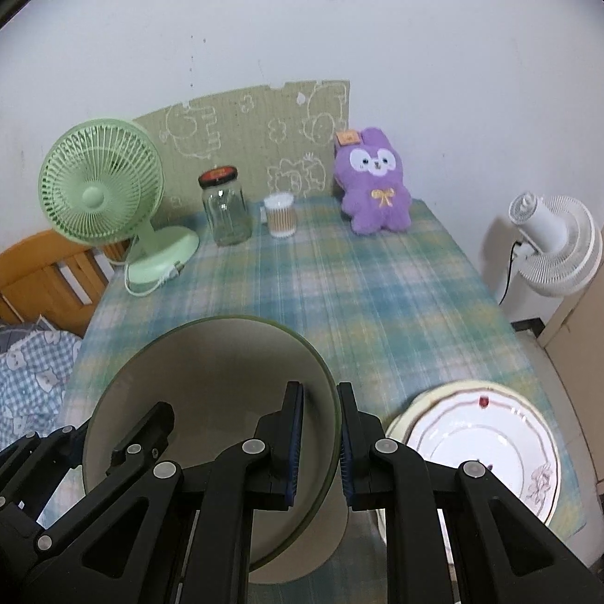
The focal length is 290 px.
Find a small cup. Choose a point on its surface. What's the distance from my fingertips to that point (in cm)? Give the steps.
Where the fingertips would meet: at (319, 397), depth ≈ 12.9 cm
Small cup: at (278, 204), depth ≈ 47.9 cm
Forward = object depth − fingertip depth = 47.9 − 12.9 = 35.0 cm
Right of the fingertips ≈ -6.9 cm
Down from the fingertips ≈ -24.0 cm
Total distance = √(forward² + right² + down²) = √(35.0² + (-6.9)² + (-24.0)²) = 43.0 cm
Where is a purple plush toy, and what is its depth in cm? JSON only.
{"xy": [369, 170], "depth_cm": 47.0}
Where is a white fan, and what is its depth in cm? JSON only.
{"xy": [557, 260], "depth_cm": 51.1}
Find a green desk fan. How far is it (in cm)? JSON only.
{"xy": [100, 187], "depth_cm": 28.2}
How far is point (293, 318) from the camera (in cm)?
39.7
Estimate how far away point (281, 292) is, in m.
0.43
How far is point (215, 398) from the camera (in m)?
0.15
